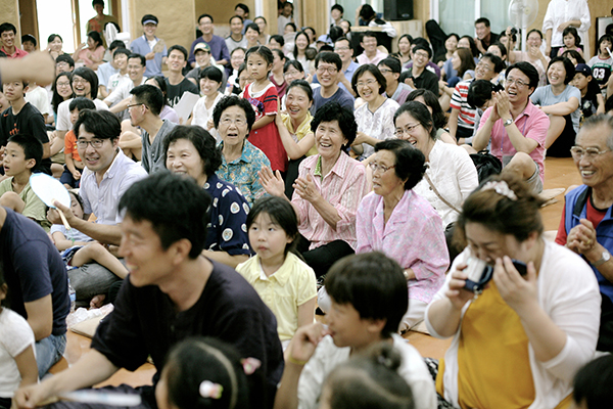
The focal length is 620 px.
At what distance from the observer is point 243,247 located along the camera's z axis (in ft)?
10.1

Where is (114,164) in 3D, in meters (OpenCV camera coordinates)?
(-1.11, -0.23, 3.60)

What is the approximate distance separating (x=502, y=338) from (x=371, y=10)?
10991 mm

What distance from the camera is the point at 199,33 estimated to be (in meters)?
10.8

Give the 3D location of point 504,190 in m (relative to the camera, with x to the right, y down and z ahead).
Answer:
(0.54, -0.04, 1.71)

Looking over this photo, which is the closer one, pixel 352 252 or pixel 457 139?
pixel 352 252

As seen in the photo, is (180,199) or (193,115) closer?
(180,199)

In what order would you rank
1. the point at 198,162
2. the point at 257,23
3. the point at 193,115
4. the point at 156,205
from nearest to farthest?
the point at 156,205 < the point at 198,162 < the point at 193,115 < the point at 257,23

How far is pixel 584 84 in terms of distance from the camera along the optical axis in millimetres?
6840

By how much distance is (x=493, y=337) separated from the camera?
1.79 m

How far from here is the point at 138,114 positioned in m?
4.33

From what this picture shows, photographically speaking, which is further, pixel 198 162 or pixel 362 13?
pixel 362 13

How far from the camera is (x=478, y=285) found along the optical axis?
1.70 meters

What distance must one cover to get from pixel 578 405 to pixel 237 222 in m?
1.95

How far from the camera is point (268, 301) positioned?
2.69m

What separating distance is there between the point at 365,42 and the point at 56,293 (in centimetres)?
665

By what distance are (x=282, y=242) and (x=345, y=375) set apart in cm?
142

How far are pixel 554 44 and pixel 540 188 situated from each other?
6.05 metres

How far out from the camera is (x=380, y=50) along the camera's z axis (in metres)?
9.32

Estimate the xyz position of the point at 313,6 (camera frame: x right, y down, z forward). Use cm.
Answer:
(14, -428, 1347)

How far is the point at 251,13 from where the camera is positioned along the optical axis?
12.1 m

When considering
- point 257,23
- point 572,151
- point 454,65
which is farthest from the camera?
point 257,23

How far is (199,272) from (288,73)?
4986mm
